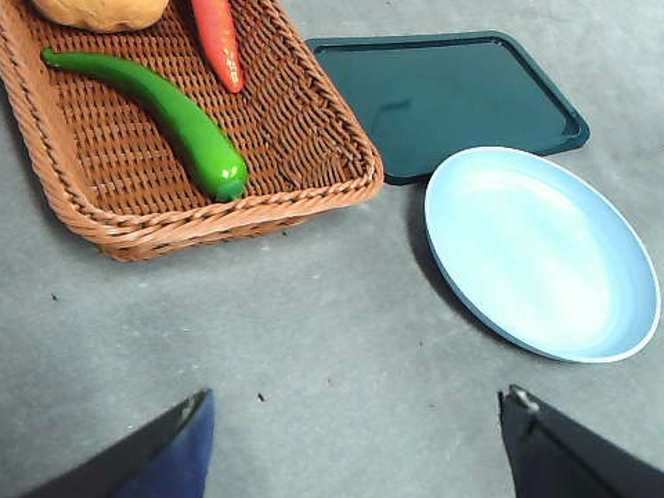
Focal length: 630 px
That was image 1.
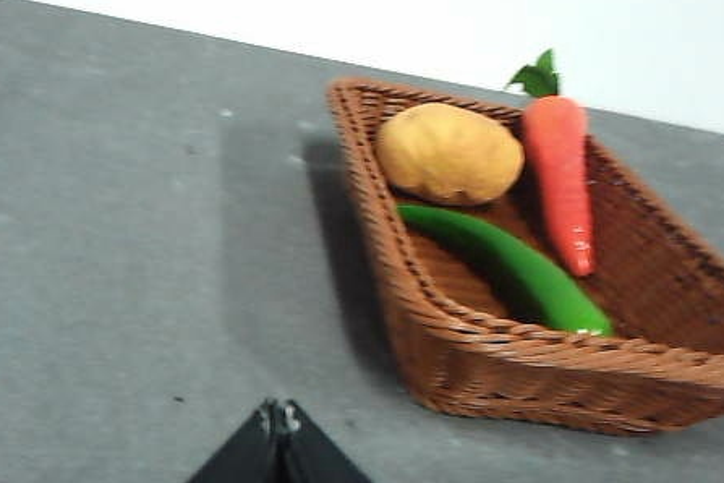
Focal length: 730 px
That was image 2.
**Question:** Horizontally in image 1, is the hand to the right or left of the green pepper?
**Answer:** Right

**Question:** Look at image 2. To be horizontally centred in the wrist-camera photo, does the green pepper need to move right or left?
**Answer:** Left

